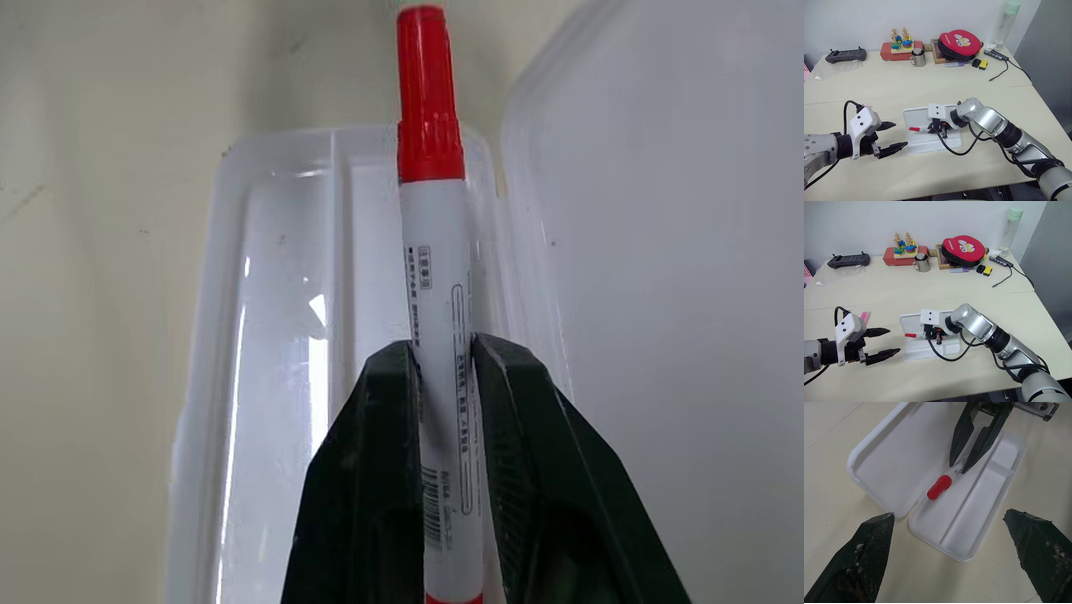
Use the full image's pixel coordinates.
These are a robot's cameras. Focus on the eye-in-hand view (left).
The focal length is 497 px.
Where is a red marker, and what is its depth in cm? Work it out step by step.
Pixel: (436, 313)
Endpoints: (408, 305), (472, 302)
Size in the image = sqrt((472 - 408)**2 + (305 - 302)**2) = 64 px
Real size ~ 1.2 cm
Depth = focal length * real size / size in the image = 497 * 1.2 / 64 = 9.3 cm
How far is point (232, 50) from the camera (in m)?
0.225
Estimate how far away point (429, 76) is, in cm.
9.2
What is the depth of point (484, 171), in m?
0.186
